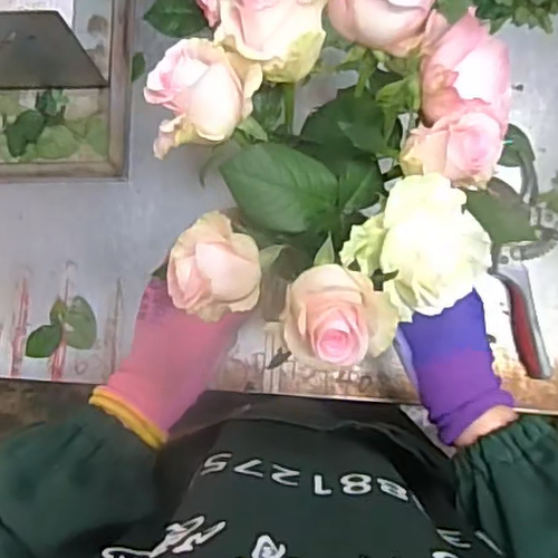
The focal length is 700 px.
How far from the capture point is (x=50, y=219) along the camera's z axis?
647 mm

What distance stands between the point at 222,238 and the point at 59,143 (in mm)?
348

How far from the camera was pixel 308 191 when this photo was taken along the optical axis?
0.43 m

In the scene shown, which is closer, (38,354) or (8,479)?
(8,479)

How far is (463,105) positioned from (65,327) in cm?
41.7

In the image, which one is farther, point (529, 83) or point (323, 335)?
point (529, 83)

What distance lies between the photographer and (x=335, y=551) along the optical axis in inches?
11.77

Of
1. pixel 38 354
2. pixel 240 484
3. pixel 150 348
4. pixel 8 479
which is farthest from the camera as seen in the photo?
pixel 38 354

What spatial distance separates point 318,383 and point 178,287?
0.29 m

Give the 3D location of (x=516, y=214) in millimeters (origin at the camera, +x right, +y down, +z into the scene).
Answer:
(149, -41, 457)

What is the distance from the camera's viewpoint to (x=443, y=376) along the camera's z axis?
449 mm

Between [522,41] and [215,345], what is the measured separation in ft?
1.43

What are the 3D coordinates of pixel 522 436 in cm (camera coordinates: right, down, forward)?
(14.0, 9.1, 42.8)

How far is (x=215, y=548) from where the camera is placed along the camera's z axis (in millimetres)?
283

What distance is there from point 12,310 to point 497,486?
447mm

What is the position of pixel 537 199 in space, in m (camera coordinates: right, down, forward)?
(0.232, -0.073, 0.653)

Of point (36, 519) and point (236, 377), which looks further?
point (236, 377)

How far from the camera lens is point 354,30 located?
42.4 cm

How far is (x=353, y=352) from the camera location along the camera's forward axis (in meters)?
0.37

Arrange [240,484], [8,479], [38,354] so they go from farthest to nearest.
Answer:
[38,354] → [8,479] → [240,484]

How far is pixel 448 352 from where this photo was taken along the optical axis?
0.45 m

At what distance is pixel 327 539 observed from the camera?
1.011ft

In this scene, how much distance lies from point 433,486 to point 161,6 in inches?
19.97
